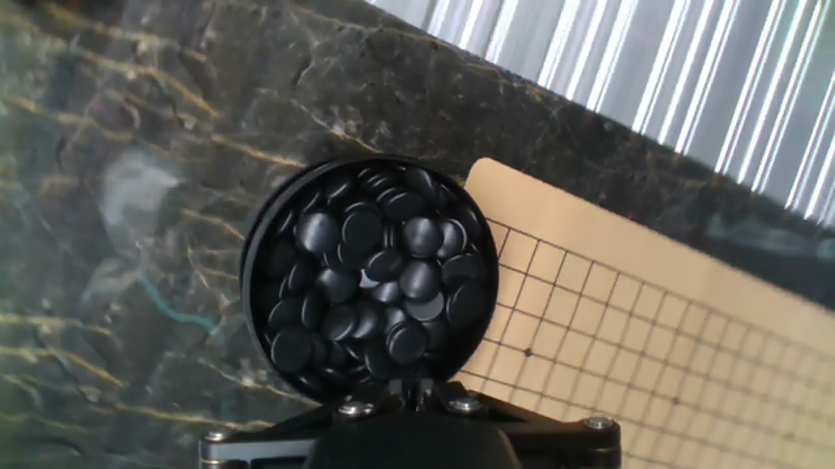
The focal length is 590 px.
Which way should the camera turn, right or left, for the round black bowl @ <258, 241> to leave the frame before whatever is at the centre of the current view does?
Right

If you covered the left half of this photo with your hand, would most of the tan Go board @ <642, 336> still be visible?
Yes

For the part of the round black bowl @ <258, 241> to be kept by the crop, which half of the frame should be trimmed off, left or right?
Right

